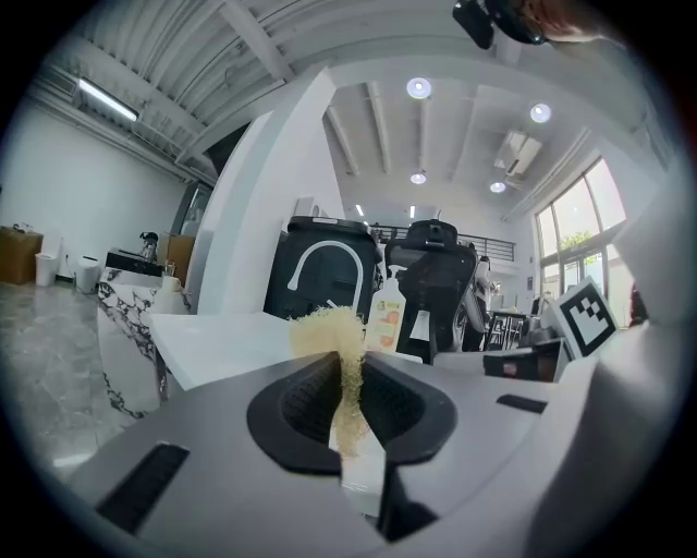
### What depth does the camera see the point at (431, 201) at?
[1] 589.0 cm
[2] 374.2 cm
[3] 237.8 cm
[1]

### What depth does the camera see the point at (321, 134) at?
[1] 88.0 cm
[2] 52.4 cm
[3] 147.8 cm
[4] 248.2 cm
[4]

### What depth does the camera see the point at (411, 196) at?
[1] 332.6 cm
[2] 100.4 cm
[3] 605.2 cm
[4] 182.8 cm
[3]

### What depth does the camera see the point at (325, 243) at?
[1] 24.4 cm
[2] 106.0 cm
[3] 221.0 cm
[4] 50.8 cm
[4]

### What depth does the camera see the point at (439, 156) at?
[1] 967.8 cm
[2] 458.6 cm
[2]

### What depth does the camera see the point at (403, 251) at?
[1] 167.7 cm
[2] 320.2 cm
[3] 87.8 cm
[3]

